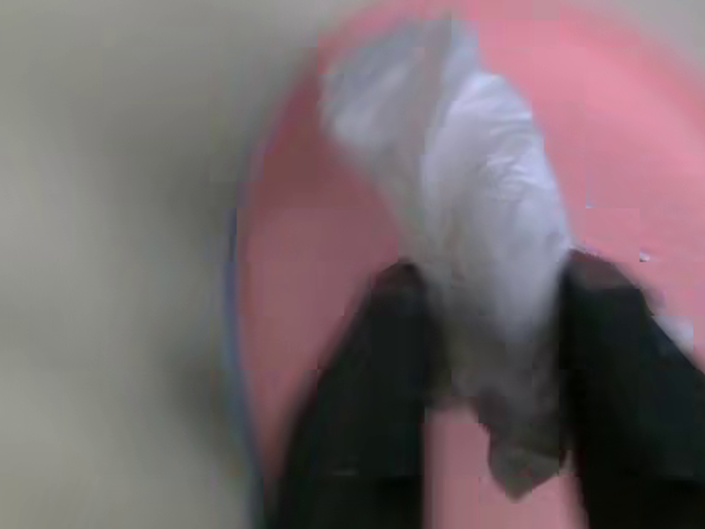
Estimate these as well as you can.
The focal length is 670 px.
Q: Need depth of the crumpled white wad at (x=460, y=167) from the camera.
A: It's about 8.2 centimeters away.
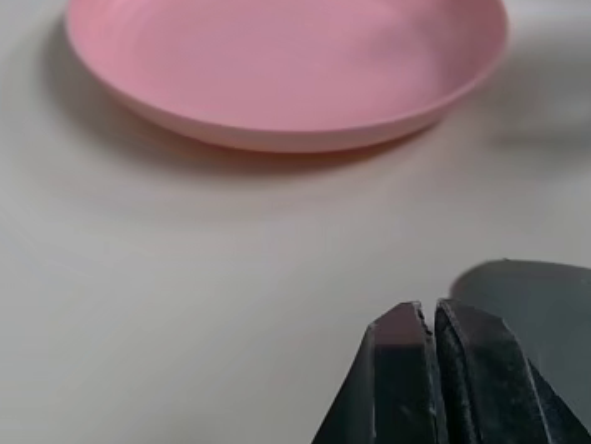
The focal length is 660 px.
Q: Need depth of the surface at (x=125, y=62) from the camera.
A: It's about 30.7 centimeters away.
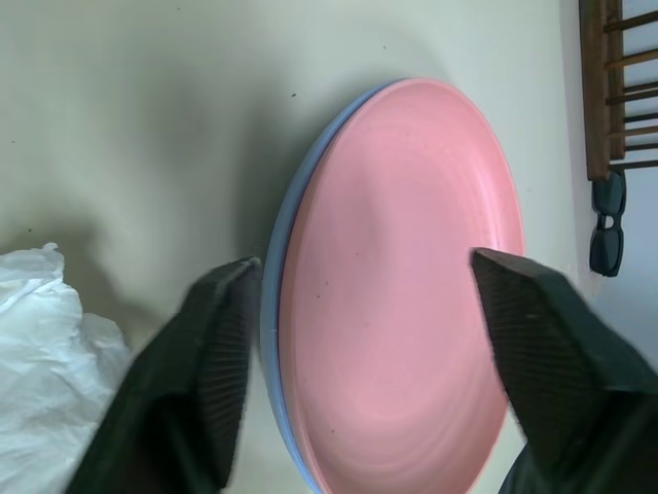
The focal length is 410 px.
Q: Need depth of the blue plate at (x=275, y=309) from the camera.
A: It's about 12.8 centimeters away.
